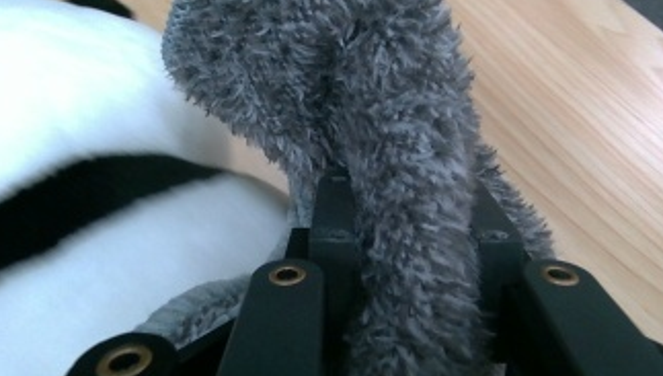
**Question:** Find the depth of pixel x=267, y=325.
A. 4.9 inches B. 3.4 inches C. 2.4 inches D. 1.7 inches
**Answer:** C

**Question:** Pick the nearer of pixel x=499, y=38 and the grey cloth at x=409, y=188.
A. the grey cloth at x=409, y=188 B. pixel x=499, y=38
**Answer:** A

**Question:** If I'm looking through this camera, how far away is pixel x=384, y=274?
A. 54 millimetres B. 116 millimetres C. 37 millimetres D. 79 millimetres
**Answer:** D

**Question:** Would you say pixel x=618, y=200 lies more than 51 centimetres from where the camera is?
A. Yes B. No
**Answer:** B

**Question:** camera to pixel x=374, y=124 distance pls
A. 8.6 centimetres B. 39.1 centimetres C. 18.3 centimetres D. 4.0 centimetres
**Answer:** A

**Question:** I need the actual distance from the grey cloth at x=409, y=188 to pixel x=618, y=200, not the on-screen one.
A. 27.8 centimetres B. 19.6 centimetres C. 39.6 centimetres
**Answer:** B

